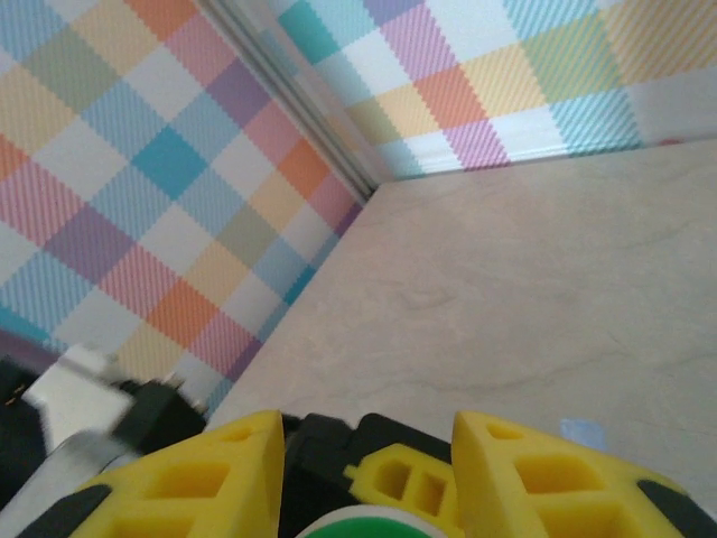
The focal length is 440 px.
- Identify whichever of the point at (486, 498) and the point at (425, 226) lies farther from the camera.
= point at (425, 226)
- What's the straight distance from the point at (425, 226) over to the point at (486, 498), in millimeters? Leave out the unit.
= 629
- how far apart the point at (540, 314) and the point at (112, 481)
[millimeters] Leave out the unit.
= 440
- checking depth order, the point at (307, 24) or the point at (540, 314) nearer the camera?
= point at (540, 314)
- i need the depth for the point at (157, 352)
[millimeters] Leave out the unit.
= 712
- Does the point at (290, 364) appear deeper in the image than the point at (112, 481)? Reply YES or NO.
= YES
